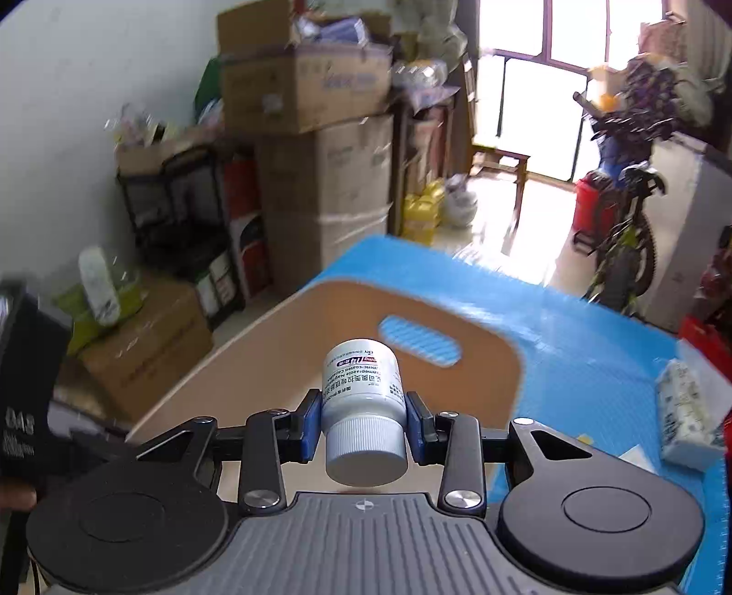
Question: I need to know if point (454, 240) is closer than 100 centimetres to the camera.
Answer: No

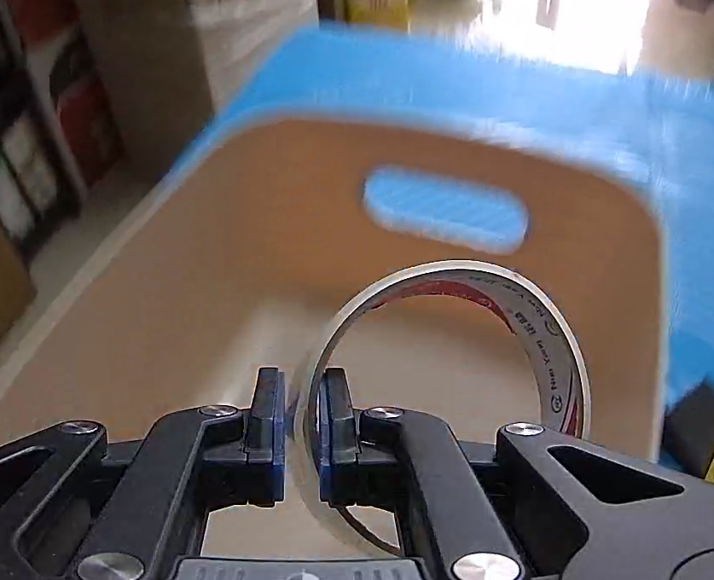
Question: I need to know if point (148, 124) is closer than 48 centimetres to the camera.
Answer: No

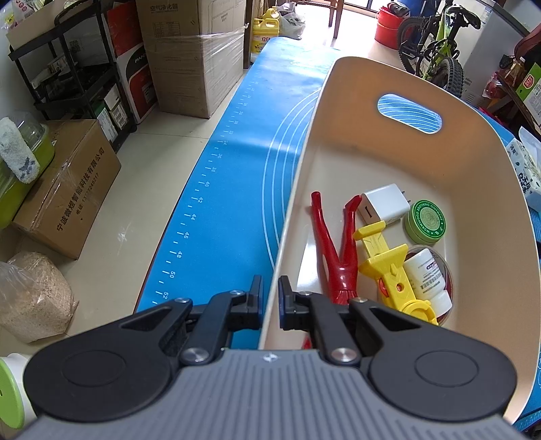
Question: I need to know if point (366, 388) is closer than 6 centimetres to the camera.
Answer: Yes

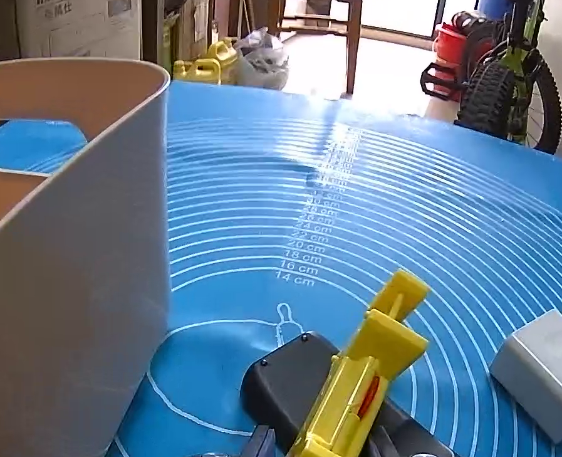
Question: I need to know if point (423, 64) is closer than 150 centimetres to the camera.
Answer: No

